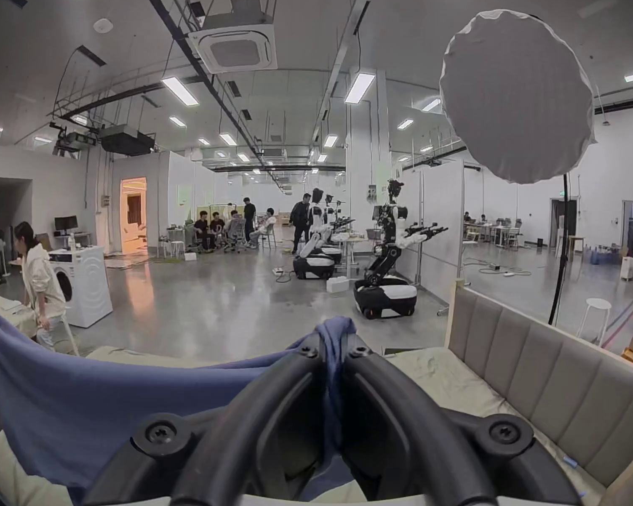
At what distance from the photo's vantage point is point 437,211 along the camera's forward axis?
2843 millimetres

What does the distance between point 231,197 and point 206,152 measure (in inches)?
79.35

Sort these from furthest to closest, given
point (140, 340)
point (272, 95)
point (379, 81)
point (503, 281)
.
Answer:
1. point (272, 95)
2. point (379, 81)
3. point (503, 281)
4. point (140, 340)

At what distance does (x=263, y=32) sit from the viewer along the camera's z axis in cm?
194.4

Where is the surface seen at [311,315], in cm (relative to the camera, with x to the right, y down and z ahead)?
(-7.0, 73.8, 279.5)

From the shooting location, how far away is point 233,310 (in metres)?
2.898

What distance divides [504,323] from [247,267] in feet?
16.108

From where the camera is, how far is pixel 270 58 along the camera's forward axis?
2.496 m

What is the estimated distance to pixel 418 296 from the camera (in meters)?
3.117

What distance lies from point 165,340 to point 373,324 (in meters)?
2.181

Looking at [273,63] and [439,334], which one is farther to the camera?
[273,63]

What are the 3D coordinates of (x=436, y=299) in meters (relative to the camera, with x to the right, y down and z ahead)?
(1.610, 0.649, 2.940)

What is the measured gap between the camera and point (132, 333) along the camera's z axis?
2.036 m

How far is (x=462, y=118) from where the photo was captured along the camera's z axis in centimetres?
95.9

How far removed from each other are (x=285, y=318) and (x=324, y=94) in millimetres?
5662

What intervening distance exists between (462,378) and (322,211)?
11.797 ft

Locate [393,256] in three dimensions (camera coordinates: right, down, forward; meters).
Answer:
(0.870, 0.051, 2.604)

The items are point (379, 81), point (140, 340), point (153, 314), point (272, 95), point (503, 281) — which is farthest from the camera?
point (272, 95)

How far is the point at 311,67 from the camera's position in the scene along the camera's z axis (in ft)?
17.465

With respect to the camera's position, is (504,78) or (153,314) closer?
(504,78)

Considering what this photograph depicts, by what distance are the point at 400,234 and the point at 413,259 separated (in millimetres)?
1373

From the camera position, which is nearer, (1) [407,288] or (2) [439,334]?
(2) [439,334]

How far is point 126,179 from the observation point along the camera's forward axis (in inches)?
232.93
